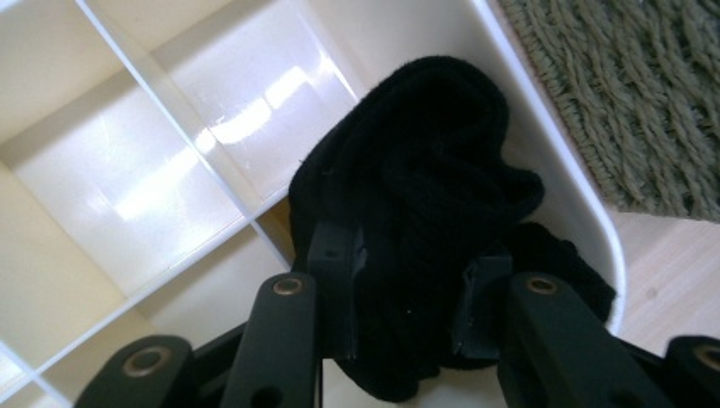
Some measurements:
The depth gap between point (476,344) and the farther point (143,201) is 4.9 cm.
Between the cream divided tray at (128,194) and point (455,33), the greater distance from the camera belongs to the cream divided tray at (128,194).
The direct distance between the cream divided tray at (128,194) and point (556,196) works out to 12.8 cm.
